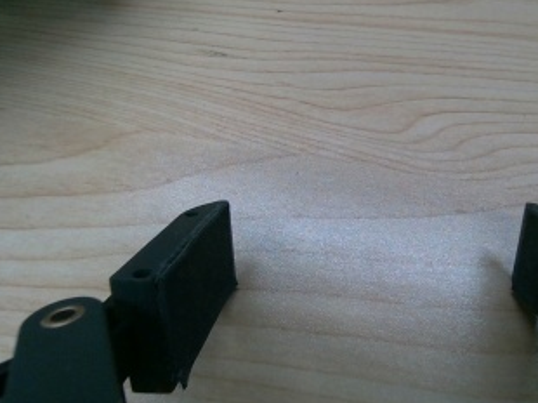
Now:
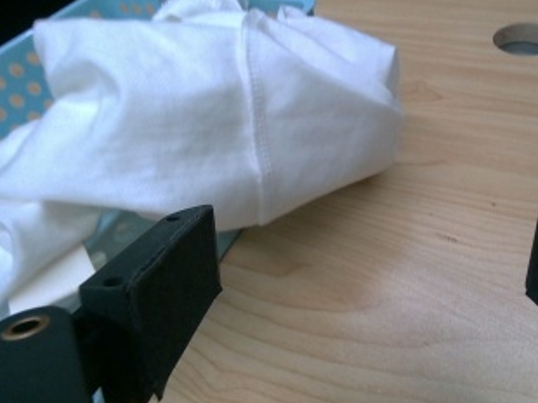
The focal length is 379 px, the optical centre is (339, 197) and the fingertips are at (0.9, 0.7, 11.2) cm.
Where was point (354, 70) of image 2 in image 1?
out of view
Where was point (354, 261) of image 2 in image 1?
[75, 95]
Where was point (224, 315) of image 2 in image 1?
out of view
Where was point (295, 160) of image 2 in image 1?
out of view
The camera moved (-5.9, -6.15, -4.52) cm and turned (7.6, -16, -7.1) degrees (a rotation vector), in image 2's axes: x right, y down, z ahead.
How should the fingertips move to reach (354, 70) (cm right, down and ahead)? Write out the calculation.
Match in image 1: out of view, so can't triangulate
Estimated depth ≈ 17.1 cm
Right of the camera = (x - centre x) * depth / focal length = (354 - 339) * 17.1 / 379 = 0.7 cm
Down from the camera = (y - centre y) * depth / focal length = (70 - 197) * 17.1 / 379 = -5.7 cm
Offset = (right, down, depth) - fingertips = (0.7, -5.7, 17.1) - (0.9, 0.7, 11.2) = (-0.2, -6.4, 5.9) cm
Between the fingers? no
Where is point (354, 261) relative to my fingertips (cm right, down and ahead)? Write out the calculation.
Match in image 1: (75, 95)
Lens distortion: small
With the camera's turn undone = (75, 95) rotated by (-7.6, 16, 7.1) degrees = (223, 136)
Shift in x = 223 - 354 = -131 px
Pixels from centre = 223 - 339 = -116 px
Depth = (focal length * move right - pixels from centre * move ahead) / shift = (379 * (-5.9) - (-116) * (-4.52)) / (-131) = (-2236.1 - 524.32) / (-131) = -2760.42 / (-131) = 21.1 cm
Right of the camera = (x - centre x) * depth / focal length = (354 - 339) * 21.1 / 379 = 0.8 cm
Down from the camera = (y - centre y) * depth / focal length = (261 - 197) * 21.1 / 379 = 3.6 cm
Offset = (right, down, depth) - fingertips = (0.8, 3.6, 21.1) - (0.9, 0.7, 11.2) = (-0.1, 2.9, 9.9) cm
Between the fingers? no
